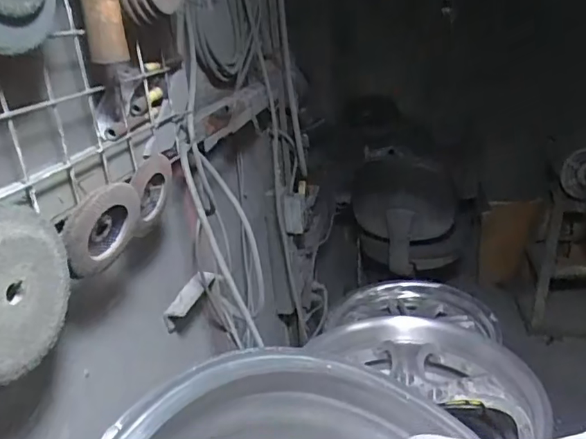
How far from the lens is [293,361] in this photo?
0.467 meters

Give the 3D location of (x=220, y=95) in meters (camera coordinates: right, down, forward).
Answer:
(-0.137, -0.234, 0.974)

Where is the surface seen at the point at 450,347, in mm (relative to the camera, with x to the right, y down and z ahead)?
(325, 264, 1061)

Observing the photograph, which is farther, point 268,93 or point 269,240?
point 269,240

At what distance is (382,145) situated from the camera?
1.728 m

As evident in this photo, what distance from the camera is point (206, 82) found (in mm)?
921

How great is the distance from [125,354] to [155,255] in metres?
0.130

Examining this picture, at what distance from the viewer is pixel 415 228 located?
170.9 centimetres

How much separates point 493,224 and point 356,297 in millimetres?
724

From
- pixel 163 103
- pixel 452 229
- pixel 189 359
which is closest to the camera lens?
pixel 163 103

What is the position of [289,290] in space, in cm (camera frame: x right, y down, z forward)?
(-1.0, 18.8, 136.3)

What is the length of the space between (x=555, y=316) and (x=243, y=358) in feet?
5.627

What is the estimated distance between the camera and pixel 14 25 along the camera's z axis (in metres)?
0.357

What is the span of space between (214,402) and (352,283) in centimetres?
176.3

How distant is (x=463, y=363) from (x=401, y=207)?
0.703 m

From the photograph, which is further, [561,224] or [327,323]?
[561,224]

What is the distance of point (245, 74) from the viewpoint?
1.052m

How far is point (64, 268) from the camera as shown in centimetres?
43.3

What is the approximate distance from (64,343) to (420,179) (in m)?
1.324

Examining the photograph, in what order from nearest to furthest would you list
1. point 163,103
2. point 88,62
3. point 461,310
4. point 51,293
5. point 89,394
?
point 51,293 → point 88,62 → point 89,394 → point 163,103 → point 461,310

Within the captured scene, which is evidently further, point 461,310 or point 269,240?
point 461,310

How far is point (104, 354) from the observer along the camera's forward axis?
0.583 meters

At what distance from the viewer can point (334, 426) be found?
20.23 inches
